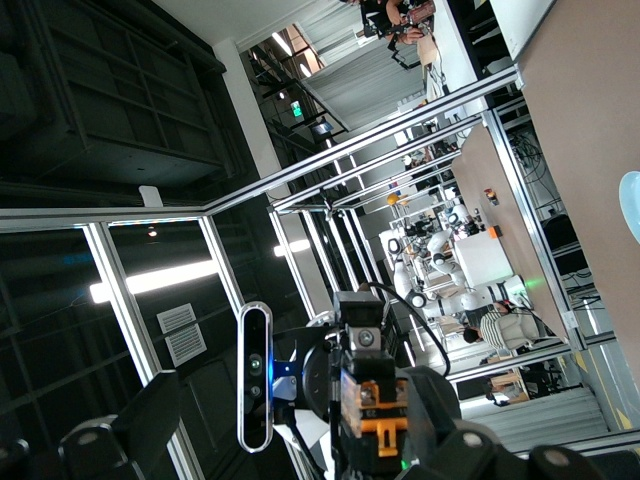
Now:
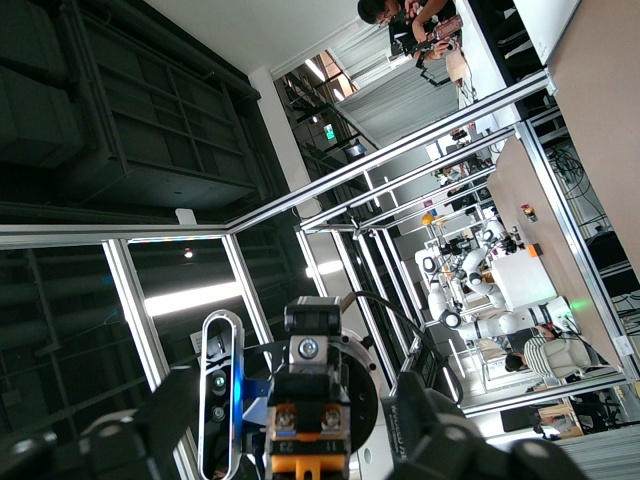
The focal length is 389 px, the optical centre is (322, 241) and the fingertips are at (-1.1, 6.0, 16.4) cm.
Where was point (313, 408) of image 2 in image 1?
[389, 384]
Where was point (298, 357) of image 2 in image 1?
[359, 345]
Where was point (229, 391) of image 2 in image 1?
[265, 372]
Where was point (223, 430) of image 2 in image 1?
[256, 406]
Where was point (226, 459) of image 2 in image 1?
[266, 429]
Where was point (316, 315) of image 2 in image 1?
[364, 310]
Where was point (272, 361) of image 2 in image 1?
[297, 345]
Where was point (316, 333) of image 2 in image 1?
[367, 325]
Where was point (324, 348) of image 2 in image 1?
[378, 337]
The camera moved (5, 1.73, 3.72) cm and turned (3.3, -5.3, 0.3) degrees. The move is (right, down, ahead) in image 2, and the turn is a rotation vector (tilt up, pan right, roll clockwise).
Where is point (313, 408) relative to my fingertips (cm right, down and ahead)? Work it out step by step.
In image 1: (389, 384)
Lens distortion: small
With the camera's turn undone = (389, 384) rotated by (-3.3, 5.3, -0.3) degrees = (430, 413)
Disparity in x = 430 - 313 = 117 px
Pixels from centre = 430 - 322 = 108 px
Depth = (focal length * move right - pixels from centre * move ahead) / disparity = (389 * 5 - 108 * 3.72) / 117 = (1945 - 401.76) / 117 = 1543.24 / 117 = 13.2 cm
Right of the camera = (x - centre x) * depth / focal length = (313 - 322) * 13.2 / 389 = -0.3 cm
Down from the camera = (y - centre y) * depth / focal length = (408 - 241) * 13.2 / 389 = 5.7 cm
Offset = (right, down, depth) - fingertips = (-0.3, 5.7, 13.2) - (-1.1, 6.0, 16.4) = (0.8, -0.3, -3.2) cm
Would closing now pinch that exact spot? maybe
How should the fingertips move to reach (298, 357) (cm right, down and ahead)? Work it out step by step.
In image 1: (359, 345)
Lens distortion: small
With the camera's turn undone = (359, 345) rotated by (-3.3, 5.3, -0.3) degrees = (397, 371)
Disparity in x = 397 - 298 = 99 px
Pixels from centre = 397 - 322 = 75 px
Depth = (focal length * move right - pixels from centre * move ahead) / disparity = (389 * 5 - 75 * 3.72) / 99 = (1945 - 279) / 99 = 1666 / 99 = 16.8 cm
Right of the camera = (x - centre x) * depth / focal length = (298 - 322) * 16.8 / 389 = -1.0 cm
Down from the camera = (y - centre y) * depth / focal length = (357 - 241) * 16.8 / 389 = 5.0 cm
Offset = (right, down, depth) - fingertips = (-1.0, 5.0, 16.8) - (-1.1, 6.0, 16.4) = (0.1, -1.0, 0.4) cm
Would closing now pinch that exact spot? maybe
